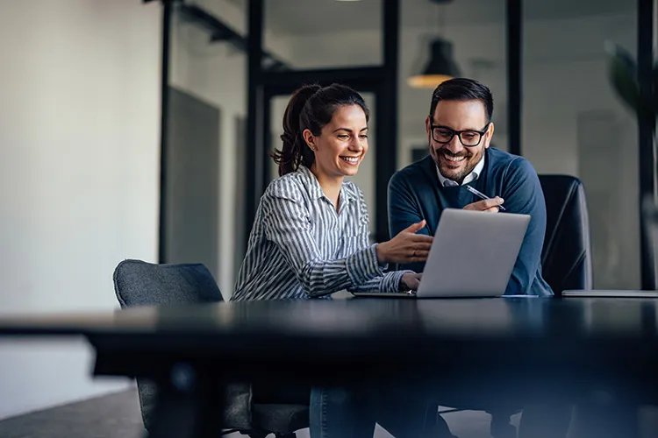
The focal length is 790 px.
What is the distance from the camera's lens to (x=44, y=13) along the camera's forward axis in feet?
13.7

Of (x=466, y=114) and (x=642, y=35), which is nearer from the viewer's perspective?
(x=466, y=114)

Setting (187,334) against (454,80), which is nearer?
(187,334)

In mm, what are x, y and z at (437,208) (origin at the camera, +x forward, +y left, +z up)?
(2209, -302, 31)

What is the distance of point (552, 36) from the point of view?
4.70 m

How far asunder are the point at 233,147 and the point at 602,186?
7.67 ft

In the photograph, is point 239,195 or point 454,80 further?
point 239,195

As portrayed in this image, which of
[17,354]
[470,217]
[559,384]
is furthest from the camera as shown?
[17,354]

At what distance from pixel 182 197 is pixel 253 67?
1.01 metres

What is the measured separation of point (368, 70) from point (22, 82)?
2.05 metres

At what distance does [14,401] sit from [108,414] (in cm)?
45

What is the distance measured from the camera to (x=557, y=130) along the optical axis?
182 inches

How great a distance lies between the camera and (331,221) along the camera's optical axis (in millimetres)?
2010

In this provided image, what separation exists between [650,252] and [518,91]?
47.0 inches

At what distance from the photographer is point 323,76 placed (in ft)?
16.6

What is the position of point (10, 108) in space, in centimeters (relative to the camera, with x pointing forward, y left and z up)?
(390, 157, 55)

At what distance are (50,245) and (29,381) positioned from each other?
722mm

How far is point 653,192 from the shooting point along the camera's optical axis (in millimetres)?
4418

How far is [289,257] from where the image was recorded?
5.99 feet

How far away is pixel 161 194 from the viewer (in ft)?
17.6

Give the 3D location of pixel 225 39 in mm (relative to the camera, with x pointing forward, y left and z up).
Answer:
(5305, 691, 1202)

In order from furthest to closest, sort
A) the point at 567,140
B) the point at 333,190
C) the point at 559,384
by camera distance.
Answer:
the point at 567,140
the point at 333,190
the point at 559,384

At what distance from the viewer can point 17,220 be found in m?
3.97
